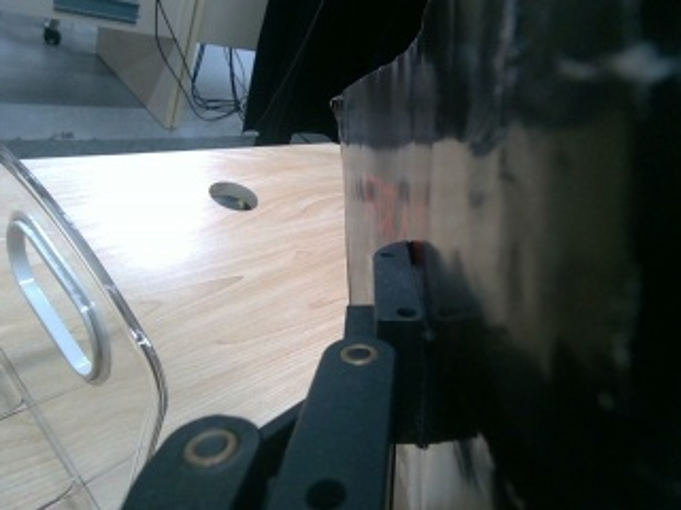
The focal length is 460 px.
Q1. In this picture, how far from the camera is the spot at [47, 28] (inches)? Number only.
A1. 69.6

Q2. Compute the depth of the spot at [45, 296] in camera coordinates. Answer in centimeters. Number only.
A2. 19.1

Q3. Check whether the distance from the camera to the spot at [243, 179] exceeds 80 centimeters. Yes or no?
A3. no

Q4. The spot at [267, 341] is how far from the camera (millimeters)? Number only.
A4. 352

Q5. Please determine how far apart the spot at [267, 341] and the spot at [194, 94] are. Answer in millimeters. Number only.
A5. 1575

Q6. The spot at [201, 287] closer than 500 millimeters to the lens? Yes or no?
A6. yes

